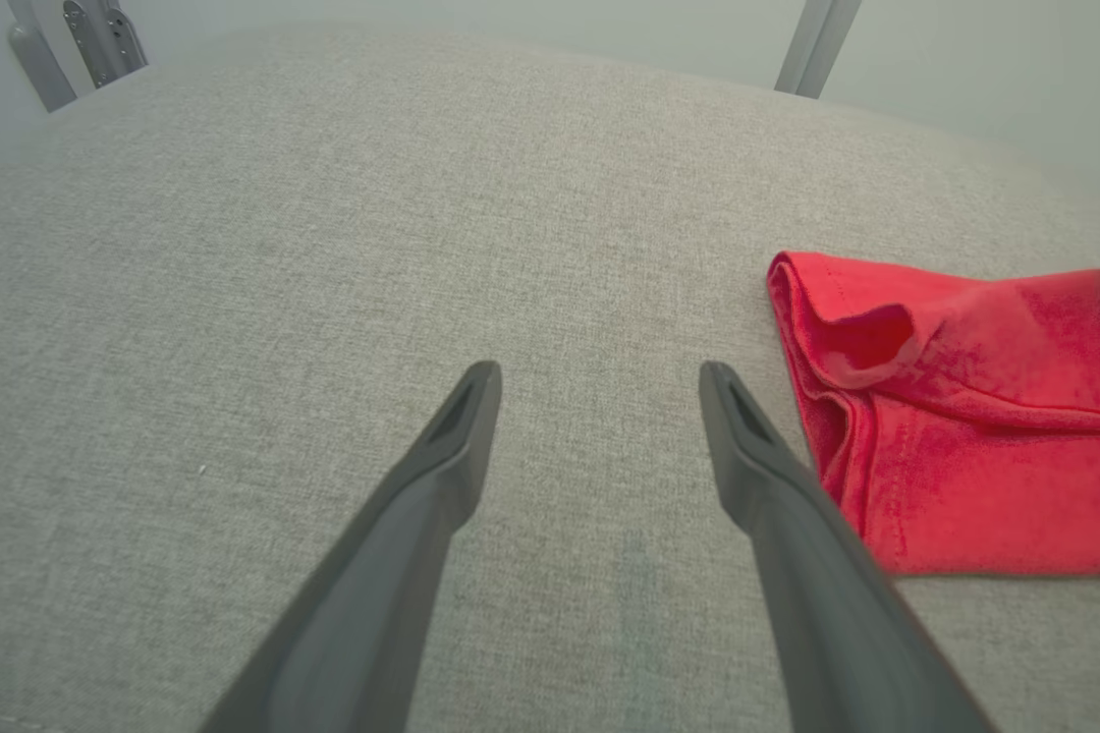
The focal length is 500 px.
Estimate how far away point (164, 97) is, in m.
0.265
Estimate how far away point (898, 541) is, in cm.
14.1
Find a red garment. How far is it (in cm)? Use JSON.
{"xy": [1016, 403], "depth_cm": 15.5}
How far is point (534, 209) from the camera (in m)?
0.221
